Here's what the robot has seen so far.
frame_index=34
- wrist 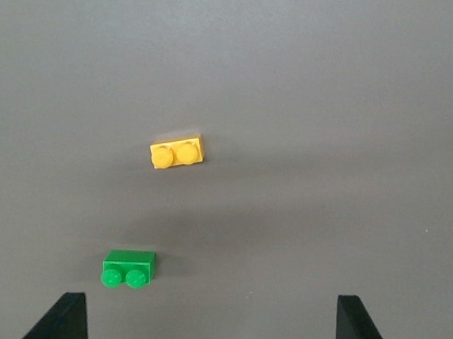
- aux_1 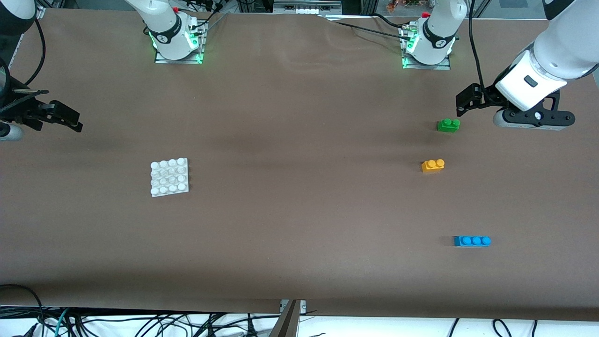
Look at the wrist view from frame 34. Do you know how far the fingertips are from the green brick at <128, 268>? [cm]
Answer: 43.2 centimeters away.
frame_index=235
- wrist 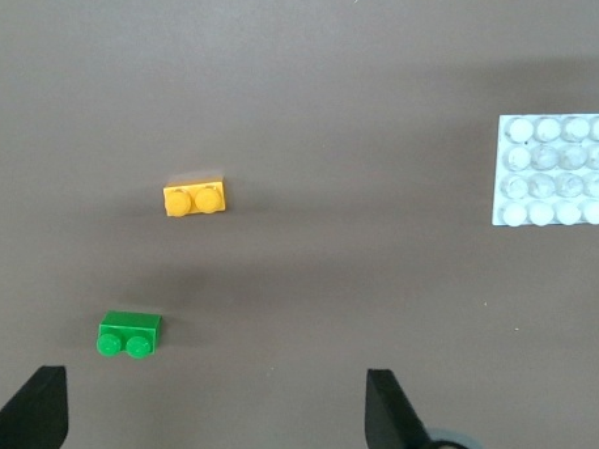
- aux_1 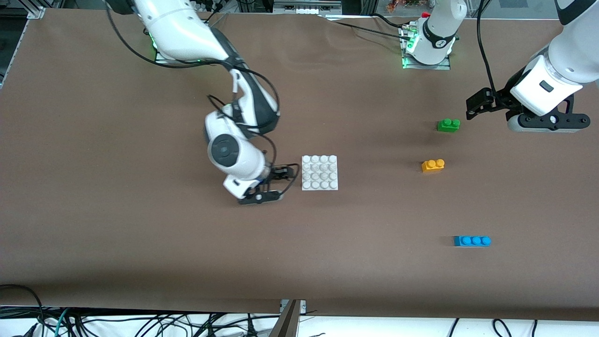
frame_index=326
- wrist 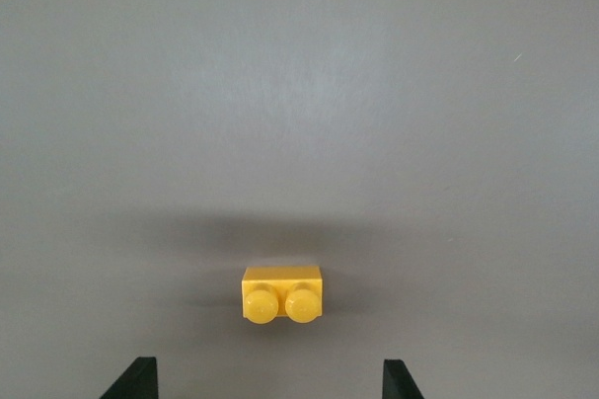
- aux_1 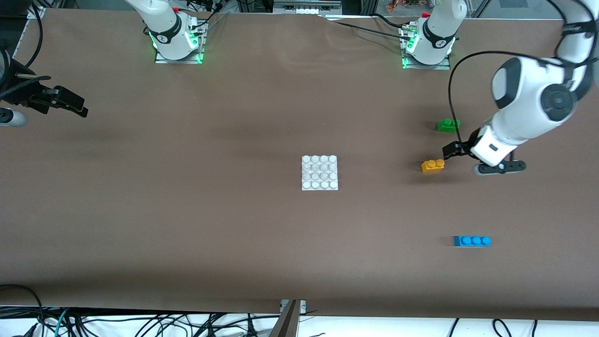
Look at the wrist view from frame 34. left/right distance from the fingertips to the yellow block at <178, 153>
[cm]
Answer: 6.8 centimeters to the left to line up with the yellow block at <178, 153>.
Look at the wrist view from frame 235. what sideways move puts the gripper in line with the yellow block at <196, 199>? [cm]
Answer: Approximately 4.7 centimeters to the left.
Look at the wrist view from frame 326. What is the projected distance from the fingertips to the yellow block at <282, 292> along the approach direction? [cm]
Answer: Estimated 13.5 centimeters.
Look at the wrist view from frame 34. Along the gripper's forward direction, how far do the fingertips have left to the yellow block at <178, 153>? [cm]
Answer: 36.9 centimeters.
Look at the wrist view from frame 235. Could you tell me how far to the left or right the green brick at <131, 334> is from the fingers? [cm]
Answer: Estimate: 12.3 centimeters to the left.
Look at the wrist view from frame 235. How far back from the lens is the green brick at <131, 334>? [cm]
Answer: 55.9 centimeters or so.
